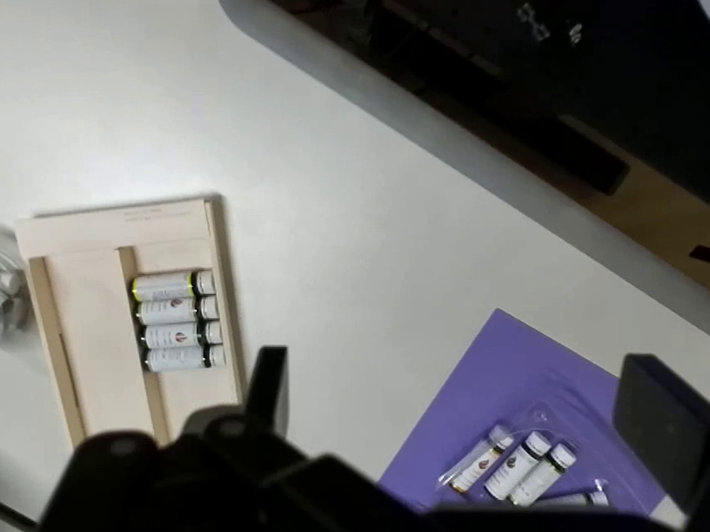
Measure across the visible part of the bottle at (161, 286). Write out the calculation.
Physical size ≈ 7.8 cm
Opposite edges: (131, 289), (213, 282)
Size in pixels = √((213 - 131)² + (289 - 282)²) = 82 px
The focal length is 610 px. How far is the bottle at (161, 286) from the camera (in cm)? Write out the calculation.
Distance from the camera = focal length × physical size / size in pixels = 610 × 7.8 / 82 = 58.0 cm
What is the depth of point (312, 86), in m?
0.541
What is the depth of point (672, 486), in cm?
13.5
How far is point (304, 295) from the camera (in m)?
0.594
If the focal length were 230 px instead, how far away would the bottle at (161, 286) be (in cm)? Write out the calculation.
Distance from the camera = focal length × physical size / size in pixels = 230 × 7.8 / 82 = 21.9 cm
